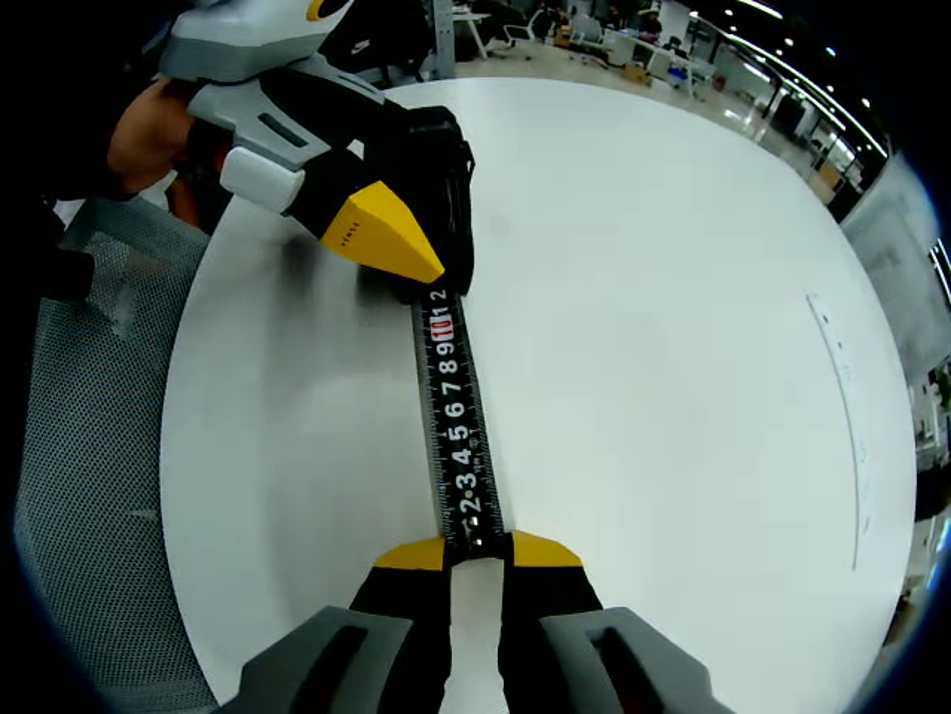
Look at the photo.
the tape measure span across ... 2.3 cm
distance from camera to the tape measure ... 11.4 cm
